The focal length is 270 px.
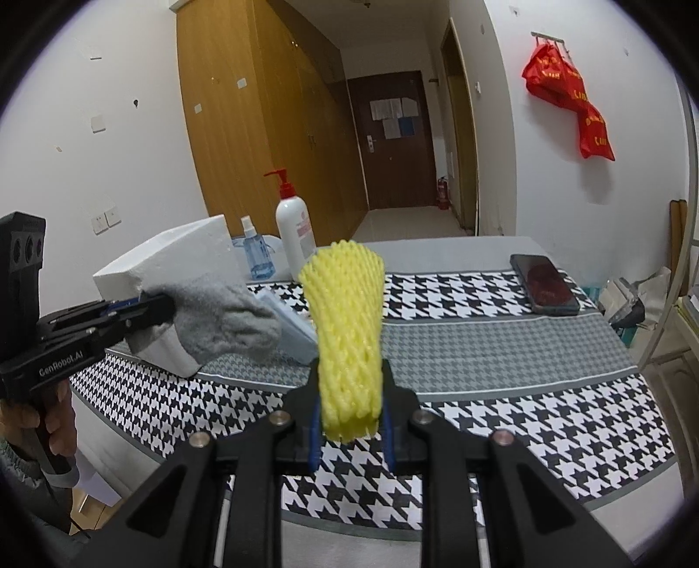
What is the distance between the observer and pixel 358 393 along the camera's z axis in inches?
3.68

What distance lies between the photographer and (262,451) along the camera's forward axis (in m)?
0.060

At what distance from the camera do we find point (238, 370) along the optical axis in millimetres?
298

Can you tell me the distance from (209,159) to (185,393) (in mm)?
1644

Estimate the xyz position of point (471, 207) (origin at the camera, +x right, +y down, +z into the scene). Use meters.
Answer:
(1.281, -0.951, 2.517)

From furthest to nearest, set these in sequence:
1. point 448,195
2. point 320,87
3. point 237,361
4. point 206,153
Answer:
point 448,195
point 320,87
point 206,153
point 237,361

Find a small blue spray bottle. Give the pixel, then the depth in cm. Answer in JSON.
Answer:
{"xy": [258, 256], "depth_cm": 50.1}

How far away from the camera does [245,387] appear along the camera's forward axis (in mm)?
272

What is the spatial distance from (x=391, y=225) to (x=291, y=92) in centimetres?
199.1

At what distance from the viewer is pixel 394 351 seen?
0.934 ft

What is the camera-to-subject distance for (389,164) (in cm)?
347.9

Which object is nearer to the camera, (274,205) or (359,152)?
(274,205)

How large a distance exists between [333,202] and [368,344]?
2.458 m

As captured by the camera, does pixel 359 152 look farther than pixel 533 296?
Yes

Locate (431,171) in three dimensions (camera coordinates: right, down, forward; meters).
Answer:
(1.158, -1.797, 3.393)

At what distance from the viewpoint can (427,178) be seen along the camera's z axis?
11.375 ft

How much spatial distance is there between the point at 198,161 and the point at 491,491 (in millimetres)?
1939

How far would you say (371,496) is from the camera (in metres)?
0.156

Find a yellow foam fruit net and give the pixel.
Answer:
(347, 319)

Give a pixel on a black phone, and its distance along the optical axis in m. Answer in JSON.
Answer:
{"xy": [546, 284], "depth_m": 0.310}
